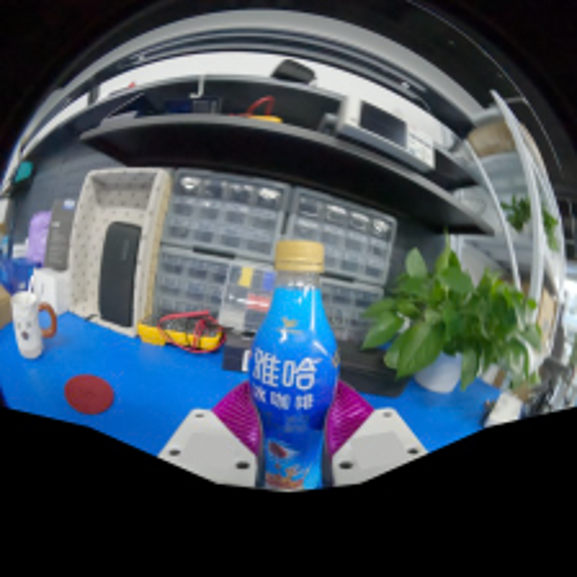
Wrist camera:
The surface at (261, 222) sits 19.0 in from the camera.
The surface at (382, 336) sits 14.6 in from the camera.
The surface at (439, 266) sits 15.5 in from the camera.
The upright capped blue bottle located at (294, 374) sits 3.9 in from the camera.
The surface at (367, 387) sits 14.7 in from the camera.
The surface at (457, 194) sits 27.3 in from the camera.
